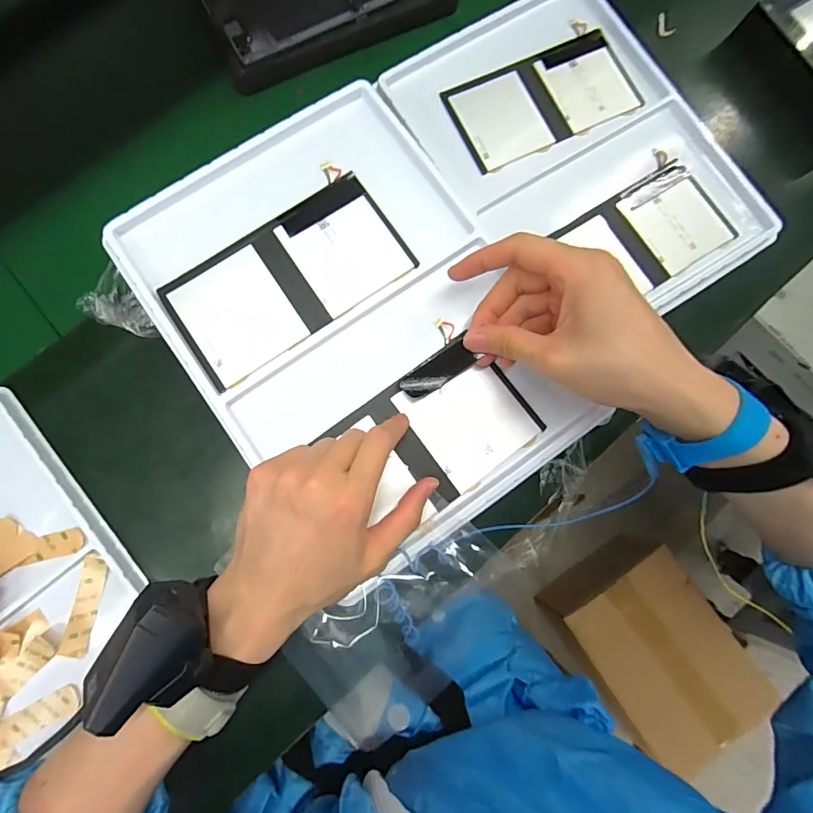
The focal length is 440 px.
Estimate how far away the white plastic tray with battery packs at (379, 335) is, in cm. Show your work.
Opposite edges: (227, 154), (481, 514)
Physical size ≈ 32.2 cm
Apparent size = sqrt((481 - 227)^2 + (514 - 154)^2) = 441 px
Distance = focal length * physical size / apparent size = 440 * 32.2 / 441 = 32.1 cm
